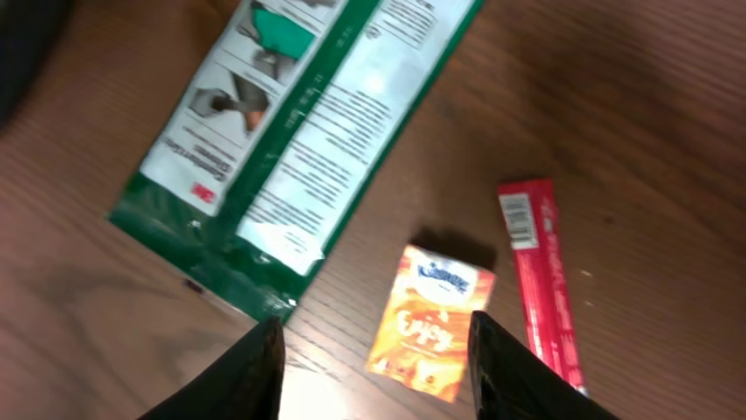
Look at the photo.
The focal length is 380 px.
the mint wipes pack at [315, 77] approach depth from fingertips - 18 centimeters
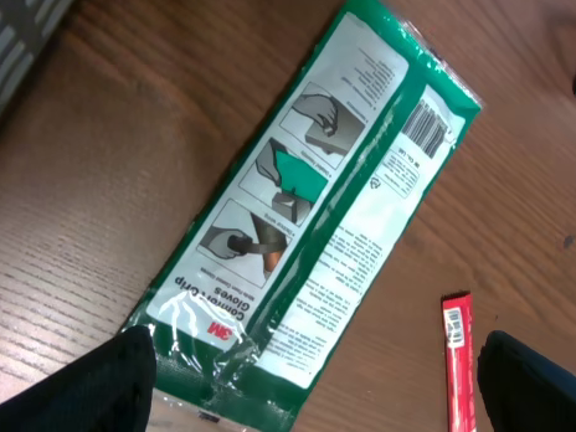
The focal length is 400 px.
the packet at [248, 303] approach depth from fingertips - 14 centimeters
